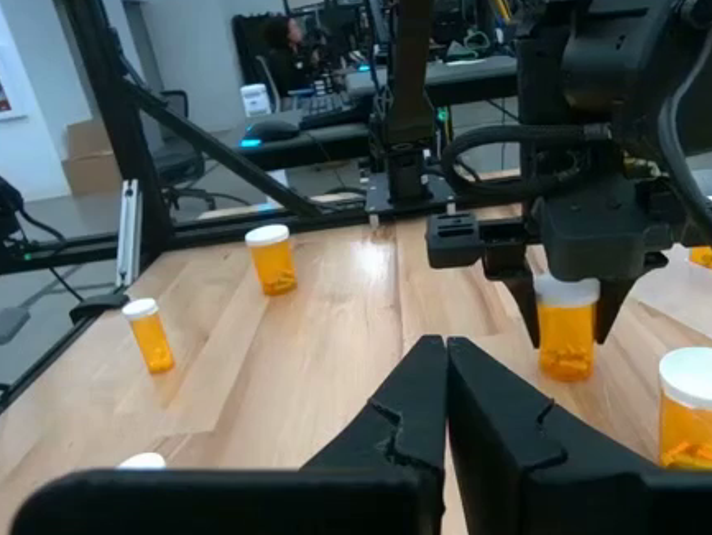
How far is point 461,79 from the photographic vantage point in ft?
3.592

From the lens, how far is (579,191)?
10.90 inches

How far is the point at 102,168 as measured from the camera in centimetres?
474.4

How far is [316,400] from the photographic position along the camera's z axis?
0.386m

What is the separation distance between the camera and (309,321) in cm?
50.6

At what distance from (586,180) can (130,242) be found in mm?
580

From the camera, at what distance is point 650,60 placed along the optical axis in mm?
206

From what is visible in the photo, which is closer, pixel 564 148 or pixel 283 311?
pixel 564 148

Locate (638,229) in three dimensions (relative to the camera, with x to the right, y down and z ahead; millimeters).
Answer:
(141, -19, 256)

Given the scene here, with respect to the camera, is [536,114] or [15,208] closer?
[536,114]

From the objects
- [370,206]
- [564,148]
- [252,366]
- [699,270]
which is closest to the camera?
[564,148]

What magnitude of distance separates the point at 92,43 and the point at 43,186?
15.972 feet

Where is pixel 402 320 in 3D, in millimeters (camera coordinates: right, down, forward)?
(42, 47, 478)

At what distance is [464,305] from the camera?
48.4 centimetres

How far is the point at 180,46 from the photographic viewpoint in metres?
4.915

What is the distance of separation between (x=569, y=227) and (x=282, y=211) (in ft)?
1.898

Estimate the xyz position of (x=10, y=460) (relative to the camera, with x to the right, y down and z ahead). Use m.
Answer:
(-0.237, 0.133, 0.387)

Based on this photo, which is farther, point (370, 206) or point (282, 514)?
point (370, 206)

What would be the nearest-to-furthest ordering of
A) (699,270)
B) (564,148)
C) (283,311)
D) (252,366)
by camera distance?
(564,148) < (699,270) < (252,366) < (283,311)

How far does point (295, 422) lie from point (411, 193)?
0.446 m

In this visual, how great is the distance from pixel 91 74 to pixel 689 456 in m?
0.735

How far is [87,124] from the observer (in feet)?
15.657

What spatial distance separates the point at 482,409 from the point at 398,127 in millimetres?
644
